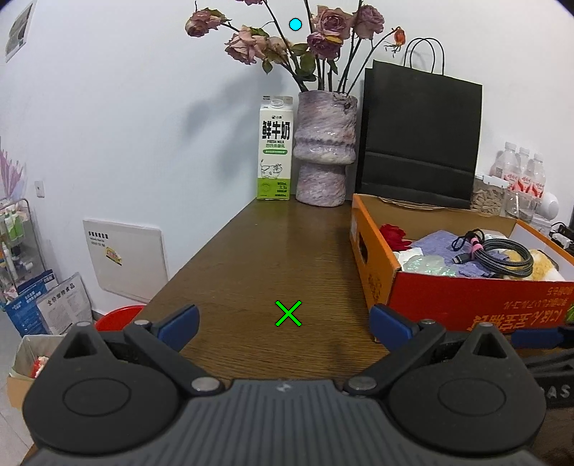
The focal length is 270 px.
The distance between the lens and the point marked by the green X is 9.4 in.
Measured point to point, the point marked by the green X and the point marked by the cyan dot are 25.8 in apart.
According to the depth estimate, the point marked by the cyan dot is 19.8 in from the camera.
